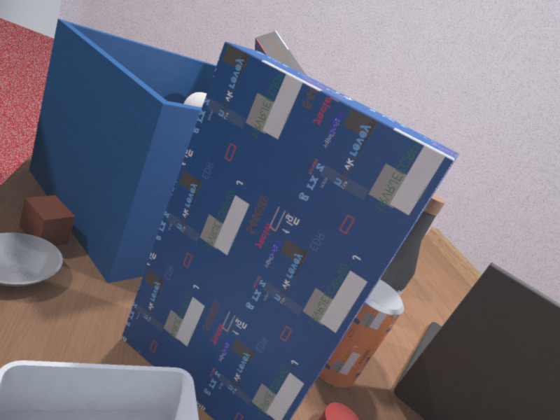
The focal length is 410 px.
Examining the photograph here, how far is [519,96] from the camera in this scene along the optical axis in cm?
233.2

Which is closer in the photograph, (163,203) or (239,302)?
(239,302)

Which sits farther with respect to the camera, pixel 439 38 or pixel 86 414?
pixel 439 38

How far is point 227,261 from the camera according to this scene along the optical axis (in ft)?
1.099

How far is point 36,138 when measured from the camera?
0.583 meters

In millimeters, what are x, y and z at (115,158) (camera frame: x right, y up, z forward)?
(-178, 56, 447)

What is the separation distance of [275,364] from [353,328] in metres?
0.138

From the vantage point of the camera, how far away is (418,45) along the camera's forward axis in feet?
8.492

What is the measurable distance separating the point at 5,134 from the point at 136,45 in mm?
2075

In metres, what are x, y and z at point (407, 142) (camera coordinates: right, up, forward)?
(0.079, 0.042, 0.256)

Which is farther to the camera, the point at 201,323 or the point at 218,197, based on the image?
the point at 201,323

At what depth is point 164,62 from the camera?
0.643 m

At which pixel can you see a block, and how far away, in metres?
(47, 219), 0.461 metres

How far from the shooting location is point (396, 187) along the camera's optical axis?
264 mm

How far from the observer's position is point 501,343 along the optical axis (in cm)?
41.8

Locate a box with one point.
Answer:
[276,234]

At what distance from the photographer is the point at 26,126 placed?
7.885 feet

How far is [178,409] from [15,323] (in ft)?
0.567

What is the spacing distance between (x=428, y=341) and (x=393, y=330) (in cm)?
5.5
